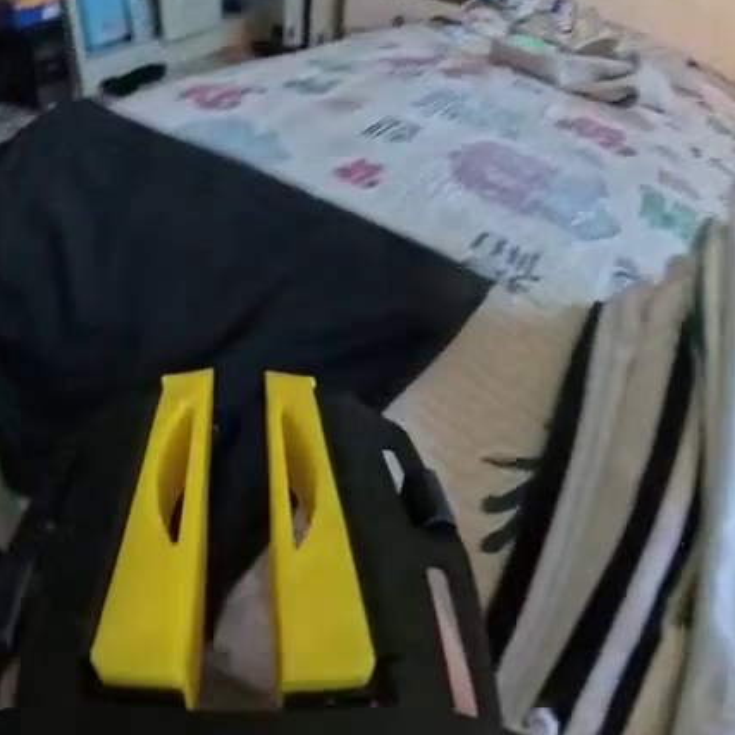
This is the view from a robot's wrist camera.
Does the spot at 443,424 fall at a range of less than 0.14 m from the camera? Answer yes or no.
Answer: No.
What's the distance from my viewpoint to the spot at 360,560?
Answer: The spot at 360,560 sits about 0.074 m away.
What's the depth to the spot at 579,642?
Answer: The spot at 579,642 sits about 0.198 m away.
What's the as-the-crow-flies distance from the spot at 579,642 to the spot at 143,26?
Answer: I get 3.197 m.
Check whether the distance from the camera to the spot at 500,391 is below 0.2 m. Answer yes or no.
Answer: No.
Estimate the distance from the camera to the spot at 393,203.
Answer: Looks like 0.521 m.
